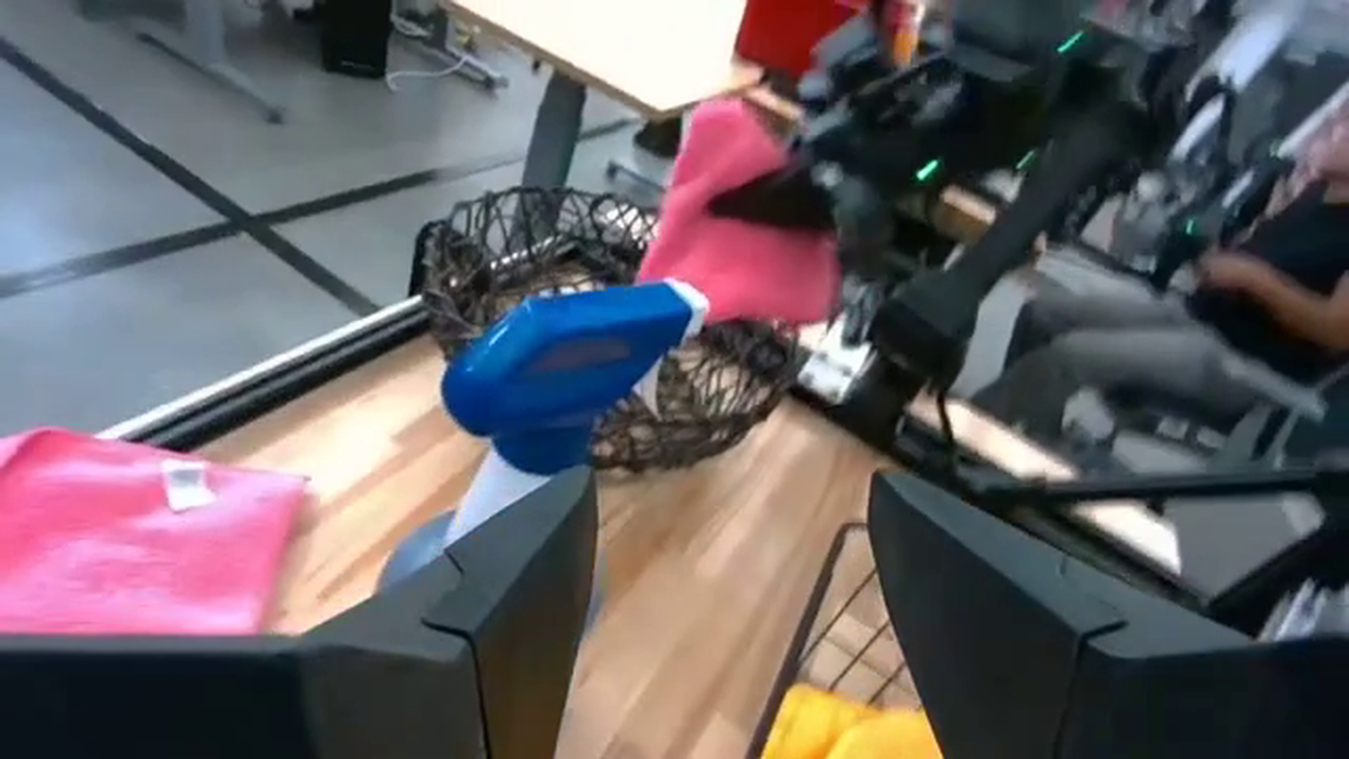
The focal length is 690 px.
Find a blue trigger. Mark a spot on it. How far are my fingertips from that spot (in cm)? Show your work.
Where the fingertips would meet: at (742, 505), depth ≈ 11.0 cm
Blue trigger: at (555, 365), depth ≈ 20.9 cm
Forward = object depth - fingertip depth = 20.9 - 11.0 = 9.9 cm
Right of the fingertips ≈ -4.8 cm
Down from the fingertips ≈ -2.5 cm
Distance = √(forward² + right² + down²) = √(9.9² + (-4.8)² + (-2.5)²) = 11.3 cm
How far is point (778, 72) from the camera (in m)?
1.949
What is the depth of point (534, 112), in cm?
353.4
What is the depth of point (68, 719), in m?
0.035
